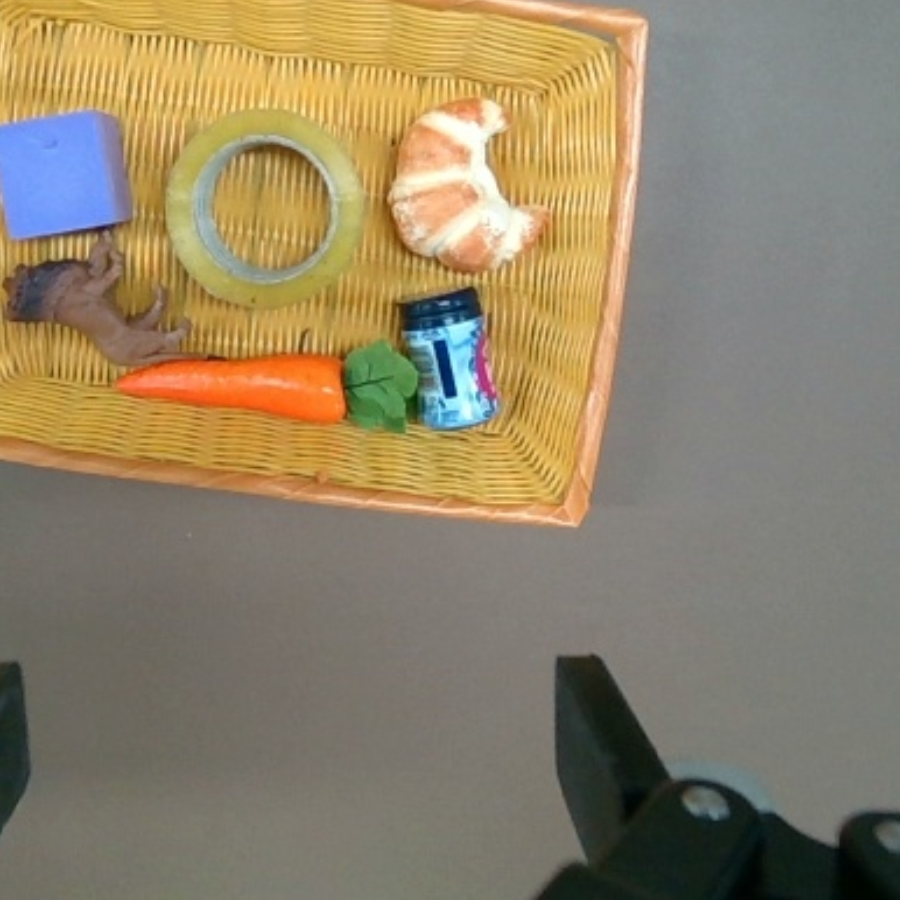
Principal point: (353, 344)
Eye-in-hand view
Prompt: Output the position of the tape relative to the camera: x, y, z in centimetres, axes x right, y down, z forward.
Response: (-5.5, -3.2, 51.9)

